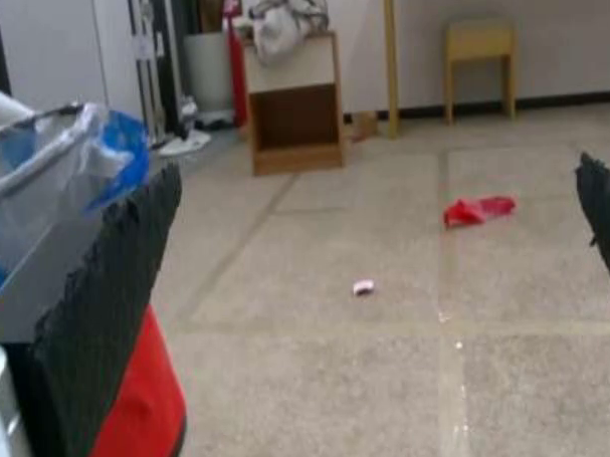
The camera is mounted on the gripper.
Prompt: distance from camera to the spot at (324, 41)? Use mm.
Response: That's 1968 mm.

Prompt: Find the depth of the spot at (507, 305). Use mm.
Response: 978 mm.

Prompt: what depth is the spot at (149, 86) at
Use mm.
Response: It's 2984 mm away.

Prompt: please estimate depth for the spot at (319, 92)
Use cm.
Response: Estimated at 215.3 cm.

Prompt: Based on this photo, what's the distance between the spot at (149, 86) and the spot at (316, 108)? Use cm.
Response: Looks like 129.3 cm.

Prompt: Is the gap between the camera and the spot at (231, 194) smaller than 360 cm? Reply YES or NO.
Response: YES

